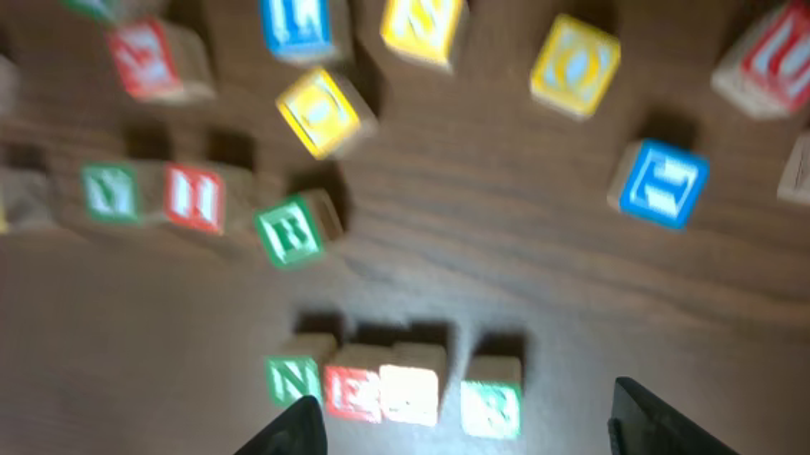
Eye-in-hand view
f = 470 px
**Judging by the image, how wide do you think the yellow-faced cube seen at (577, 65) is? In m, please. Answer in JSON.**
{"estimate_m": 0.03}

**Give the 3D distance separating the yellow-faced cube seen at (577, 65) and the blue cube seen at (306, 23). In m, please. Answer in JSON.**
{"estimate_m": 0.12}

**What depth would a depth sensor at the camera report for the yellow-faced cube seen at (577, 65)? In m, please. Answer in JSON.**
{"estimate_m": 0.19}

